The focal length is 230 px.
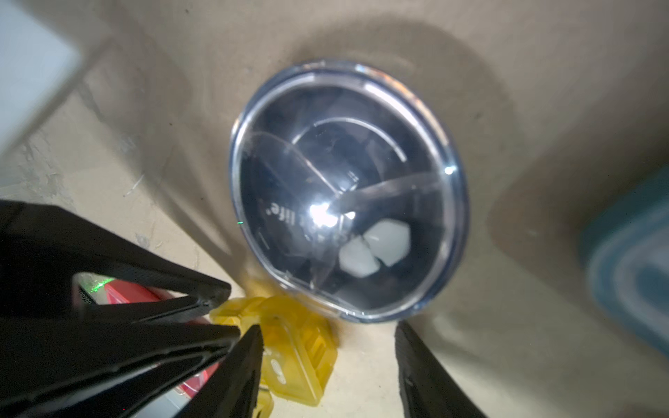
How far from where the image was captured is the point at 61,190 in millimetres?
204

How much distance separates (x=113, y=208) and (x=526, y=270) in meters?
0.241

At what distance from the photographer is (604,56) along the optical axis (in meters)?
0.049

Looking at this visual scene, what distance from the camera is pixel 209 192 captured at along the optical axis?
0.390ft

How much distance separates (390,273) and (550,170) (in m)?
0.049

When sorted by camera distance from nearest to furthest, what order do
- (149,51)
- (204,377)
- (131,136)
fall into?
(149,51) < (131,136) < (204,377)

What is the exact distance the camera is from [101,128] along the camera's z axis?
0.141 meters

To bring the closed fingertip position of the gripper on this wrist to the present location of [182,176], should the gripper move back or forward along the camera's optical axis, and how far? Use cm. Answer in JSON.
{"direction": "forward", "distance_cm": 2.9}

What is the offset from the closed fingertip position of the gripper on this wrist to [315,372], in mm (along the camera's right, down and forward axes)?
(-7, 17, 7)

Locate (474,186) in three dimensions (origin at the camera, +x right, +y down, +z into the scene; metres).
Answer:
(0.041, -0.005, 0.067)

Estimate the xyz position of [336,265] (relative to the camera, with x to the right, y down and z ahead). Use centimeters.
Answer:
(0.2, 1.9, 8.2)

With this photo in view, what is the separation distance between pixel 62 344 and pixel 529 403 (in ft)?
0.486

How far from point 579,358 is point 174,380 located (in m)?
0.148

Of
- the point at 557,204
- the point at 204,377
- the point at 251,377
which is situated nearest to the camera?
the point at 557,204

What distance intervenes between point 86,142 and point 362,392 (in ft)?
0.732

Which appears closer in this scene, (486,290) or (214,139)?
(486,290)

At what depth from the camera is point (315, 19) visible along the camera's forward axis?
67 millimetres

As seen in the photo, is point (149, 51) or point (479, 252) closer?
point (479, 252)

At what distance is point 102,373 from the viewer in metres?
0.073

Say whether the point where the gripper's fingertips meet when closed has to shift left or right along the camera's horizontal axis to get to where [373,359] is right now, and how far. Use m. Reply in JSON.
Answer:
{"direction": "right", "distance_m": 0.019}

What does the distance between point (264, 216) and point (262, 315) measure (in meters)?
0.046

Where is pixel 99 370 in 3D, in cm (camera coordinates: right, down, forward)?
(-6.7, 4.4, 6.8)

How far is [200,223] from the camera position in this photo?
0.132 metres

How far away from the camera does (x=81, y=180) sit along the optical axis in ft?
0.587

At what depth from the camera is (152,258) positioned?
102mm

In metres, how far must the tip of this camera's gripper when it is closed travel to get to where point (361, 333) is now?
0.019

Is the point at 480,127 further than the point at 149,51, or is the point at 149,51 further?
the point at 149,51
